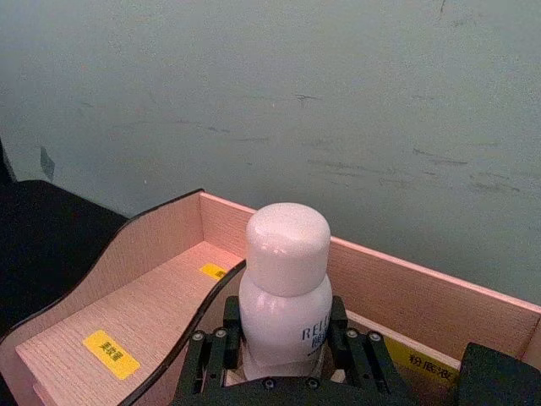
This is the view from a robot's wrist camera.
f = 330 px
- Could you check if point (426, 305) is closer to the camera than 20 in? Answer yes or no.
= Yes
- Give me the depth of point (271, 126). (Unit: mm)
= 341
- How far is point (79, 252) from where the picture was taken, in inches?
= 19
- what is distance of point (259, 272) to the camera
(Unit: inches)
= 5
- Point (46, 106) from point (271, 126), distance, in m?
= 0.50
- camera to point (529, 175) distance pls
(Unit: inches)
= 9
